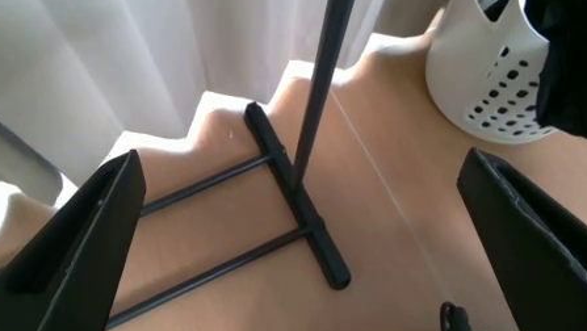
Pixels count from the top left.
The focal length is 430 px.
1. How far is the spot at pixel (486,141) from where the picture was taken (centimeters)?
93.3 cm.
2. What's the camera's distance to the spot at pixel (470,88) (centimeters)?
80.7 cm.
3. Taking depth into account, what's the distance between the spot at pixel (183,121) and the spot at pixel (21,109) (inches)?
11.4 in.
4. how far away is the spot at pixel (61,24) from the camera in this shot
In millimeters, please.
546 mm.
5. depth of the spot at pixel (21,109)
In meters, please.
0.552 m.
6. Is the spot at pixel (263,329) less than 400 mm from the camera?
No.
